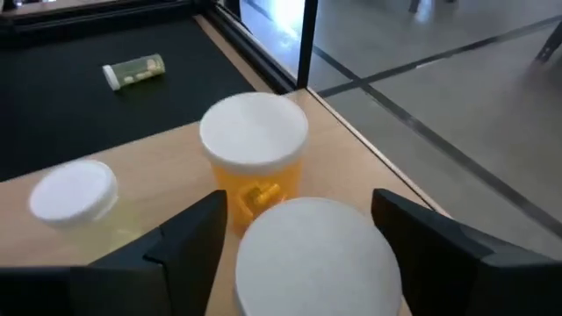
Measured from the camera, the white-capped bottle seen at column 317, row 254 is 8.0 cm away.
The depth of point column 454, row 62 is 194.4 cm.
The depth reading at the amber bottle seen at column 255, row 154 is 10.6 cm.
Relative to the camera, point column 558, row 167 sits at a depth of 129.2 cm.
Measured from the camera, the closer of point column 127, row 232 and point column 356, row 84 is point column 127, row 232.
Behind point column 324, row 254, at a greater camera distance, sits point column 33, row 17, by 32.6 cm.
